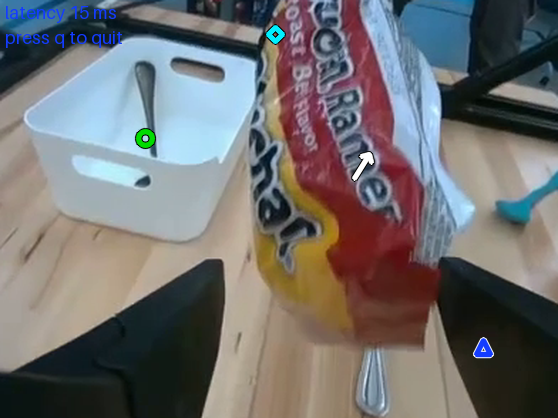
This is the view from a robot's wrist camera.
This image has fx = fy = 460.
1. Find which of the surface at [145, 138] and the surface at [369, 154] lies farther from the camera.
The surface at [145, 138].
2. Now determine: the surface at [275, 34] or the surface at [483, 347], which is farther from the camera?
The surface at [275, 34].
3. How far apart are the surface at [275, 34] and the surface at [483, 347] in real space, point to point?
About 9.3 centimeters.
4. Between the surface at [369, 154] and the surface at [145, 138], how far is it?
About 39.0 centimeters.
